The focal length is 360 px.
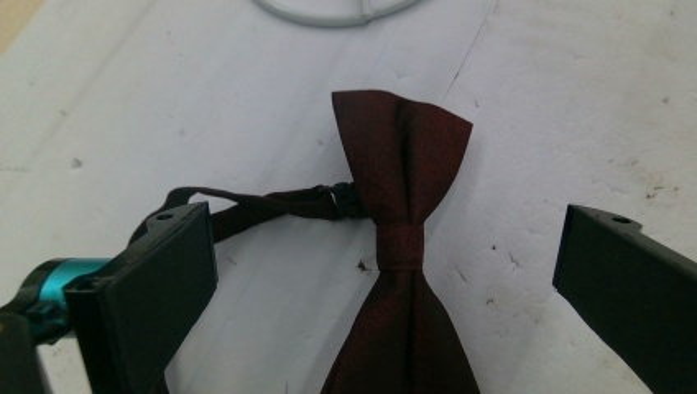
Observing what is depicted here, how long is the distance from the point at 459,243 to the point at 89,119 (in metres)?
0.19

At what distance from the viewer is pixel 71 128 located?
180mm

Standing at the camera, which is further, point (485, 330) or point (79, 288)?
point (485, 330)

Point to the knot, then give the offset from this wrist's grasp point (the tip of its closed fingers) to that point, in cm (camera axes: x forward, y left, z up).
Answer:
[400, 245], offset (0.4, -0.7, -0.9)

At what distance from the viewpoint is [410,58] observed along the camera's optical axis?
164 millimetres

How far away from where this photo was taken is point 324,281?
14.2cm

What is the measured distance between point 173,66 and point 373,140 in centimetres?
12.3

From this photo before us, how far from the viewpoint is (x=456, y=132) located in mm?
138

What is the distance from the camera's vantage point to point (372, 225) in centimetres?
14.6

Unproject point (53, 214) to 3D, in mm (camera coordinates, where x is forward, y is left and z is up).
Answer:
(168, 140, -9)

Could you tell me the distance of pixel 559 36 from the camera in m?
0.16

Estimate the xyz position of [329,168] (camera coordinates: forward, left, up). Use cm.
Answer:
(15.5, 0.8, 1.2)

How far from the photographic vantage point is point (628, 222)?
81mm

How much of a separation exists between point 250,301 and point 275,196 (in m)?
0.04

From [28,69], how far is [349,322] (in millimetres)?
221

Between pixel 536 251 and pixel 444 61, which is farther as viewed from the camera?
pixel 444 61

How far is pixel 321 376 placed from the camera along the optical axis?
13.3 centimetres

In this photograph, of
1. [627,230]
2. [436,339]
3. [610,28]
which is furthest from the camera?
[610,28]
